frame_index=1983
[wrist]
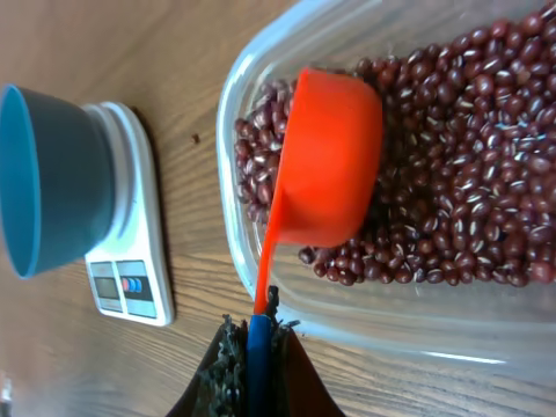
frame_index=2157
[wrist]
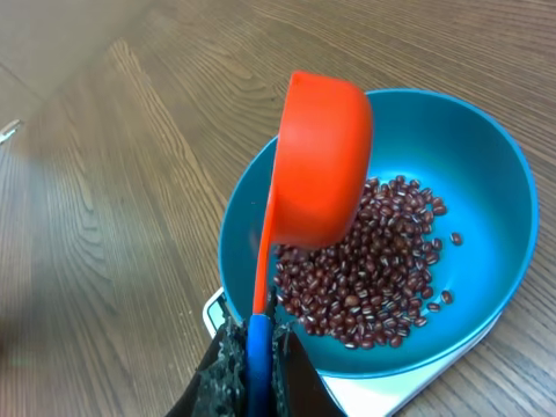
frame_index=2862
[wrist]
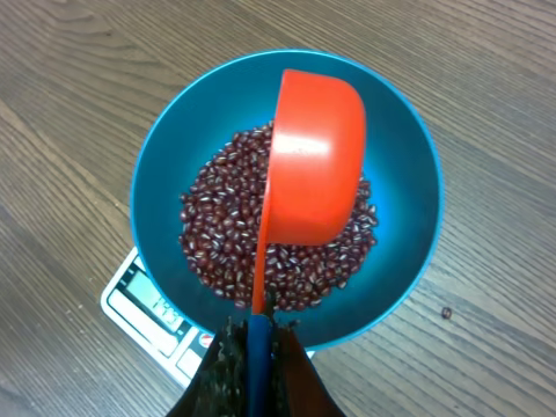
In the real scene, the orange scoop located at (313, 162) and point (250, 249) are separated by 130 millimetres, point to point.
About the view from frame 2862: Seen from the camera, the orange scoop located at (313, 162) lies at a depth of 115 millimetres.
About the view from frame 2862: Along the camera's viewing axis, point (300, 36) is 338 millimetres out.
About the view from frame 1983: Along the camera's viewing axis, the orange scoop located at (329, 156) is 121 millimetres out.
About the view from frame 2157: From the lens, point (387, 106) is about 235 millimetres away.
